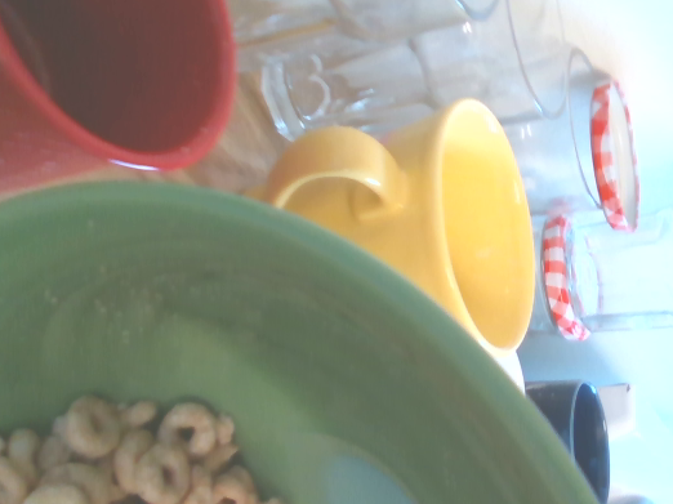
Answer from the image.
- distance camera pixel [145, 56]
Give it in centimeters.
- Approximately 26.8 cm.
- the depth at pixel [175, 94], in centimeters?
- Approximately 25.7 cm.
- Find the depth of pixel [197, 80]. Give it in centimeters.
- Approximately 25.4 cm.
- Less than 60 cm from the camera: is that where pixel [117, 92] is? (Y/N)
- Y.
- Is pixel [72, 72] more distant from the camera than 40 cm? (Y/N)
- N.
